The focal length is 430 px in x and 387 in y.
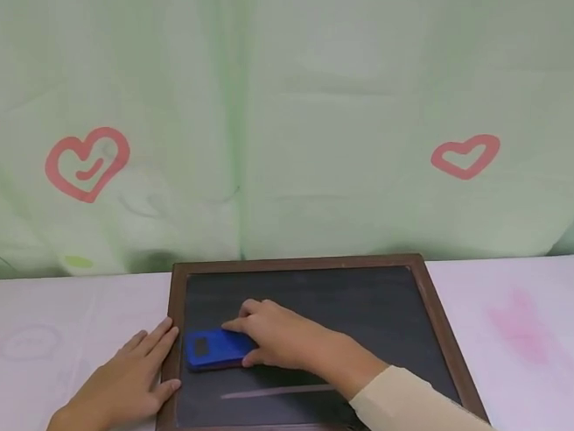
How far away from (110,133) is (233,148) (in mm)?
161

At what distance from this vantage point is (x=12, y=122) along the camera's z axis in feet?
1.438

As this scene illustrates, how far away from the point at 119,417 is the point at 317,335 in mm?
240

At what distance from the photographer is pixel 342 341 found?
0.460m

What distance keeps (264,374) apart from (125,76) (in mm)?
432

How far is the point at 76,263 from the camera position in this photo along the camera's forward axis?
2.041 feet

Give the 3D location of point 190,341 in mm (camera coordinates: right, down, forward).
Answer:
(-130, 188, 555)

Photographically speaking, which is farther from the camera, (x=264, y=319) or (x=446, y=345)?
(x=446, y=345)

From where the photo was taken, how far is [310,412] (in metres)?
0.513

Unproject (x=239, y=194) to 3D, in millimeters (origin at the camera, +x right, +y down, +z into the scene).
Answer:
(-67, -33, 587)

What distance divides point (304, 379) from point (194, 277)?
9.59 inches

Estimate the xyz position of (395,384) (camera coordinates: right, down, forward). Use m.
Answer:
(0.103, 0.178, 0.412)

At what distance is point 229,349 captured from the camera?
0.547 meters

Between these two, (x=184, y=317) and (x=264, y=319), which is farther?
(x=184, y=317)

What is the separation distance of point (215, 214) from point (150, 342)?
0.715ft

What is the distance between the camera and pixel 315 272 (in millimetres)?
694

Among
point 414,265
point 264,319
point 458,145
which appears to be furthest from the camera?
point 414,265

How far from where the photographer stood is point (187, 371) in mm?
548

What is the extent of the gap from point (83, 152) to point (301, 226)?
0.321 metres

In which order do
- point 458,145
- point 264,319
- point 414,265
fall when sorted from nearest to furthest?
point 264,319, point 458,145, point 414,265

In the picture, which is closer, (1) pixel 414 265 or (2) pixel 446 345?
(2) pixel 446 345

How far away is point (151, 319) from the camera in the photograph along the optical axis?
24.08 inches

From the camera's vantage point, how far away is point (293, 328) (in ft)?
1.567
